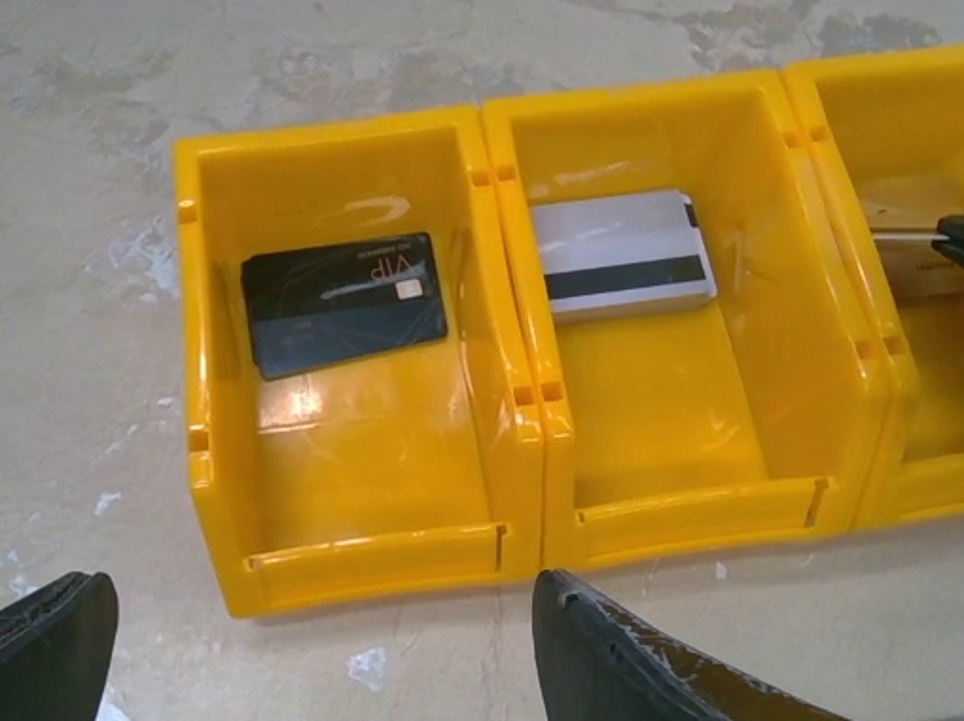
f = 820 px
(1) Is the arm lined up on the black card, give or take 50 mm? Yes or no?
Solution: no
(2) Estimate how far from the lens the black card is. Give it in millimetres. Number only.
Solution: 371
